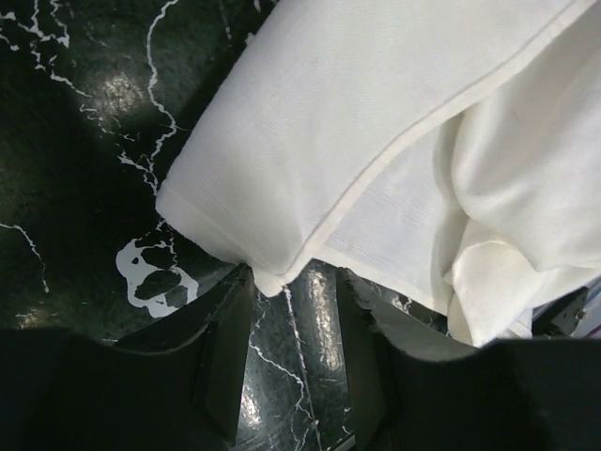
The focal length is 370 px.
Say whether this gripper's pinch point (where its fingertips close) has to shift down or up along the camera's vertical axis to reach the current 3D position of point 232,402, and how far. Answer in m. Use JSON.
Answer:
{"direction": "down", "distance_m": 0.032}

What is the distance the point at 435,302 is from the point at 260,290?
14.9 centimetres

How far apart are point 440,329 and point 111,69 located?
0.27 m

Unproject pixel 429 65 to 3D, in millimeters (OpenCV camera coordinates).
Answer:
(58, -74, 165)

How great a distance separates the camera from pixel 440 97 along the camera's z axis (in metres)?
0.17

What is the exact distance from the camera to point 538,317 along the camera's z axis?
15.42 inches

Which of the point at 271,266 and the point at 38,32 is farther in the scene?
the point at 271,266

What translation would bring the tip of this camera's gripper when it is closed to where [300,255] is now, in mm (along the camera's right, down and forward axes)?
(1, -7, 20)

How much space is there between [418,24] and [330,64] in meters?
0.05

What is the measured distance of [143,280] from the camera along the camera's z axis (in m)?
0.14

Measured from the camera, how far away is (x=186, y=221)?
13.3 centimetres

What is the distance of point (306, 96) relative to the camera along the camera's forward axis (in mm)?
141

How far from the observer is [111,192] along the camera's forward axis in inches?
4.80

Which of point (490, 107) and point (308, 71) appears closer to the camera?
point (308, 71)

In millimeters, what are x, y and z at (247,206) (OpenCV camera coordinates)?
(-21, -9, 143)

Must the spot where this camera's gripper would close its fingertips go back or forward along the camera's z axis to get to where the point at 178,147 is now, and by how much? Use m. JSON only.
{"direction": "back", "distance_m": 0.020}

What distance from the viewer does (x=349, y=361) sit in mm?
119

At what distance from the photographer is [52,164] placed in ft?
0.36

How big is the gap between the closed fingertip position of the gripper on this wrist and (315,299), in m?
0.05

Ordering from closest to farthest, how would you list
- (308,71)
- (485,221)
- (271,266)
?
(308,71) < (271,266) < (485,221)

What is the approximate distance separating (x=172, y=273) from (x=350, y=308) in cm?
7.2

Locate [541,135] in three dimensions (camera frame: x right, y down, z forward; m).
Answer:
(0.127, -0.049, 0.192)

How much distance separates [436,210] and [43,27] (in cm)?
20.1

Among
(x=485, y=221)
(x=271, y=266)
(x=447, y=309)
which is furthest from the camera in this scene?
(x=447, y=309)

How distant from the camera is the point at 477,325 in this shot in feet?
0.79

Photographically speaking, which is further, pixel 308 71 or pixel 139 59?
pixel 308 71

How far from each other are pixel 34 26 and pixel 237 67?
56mm
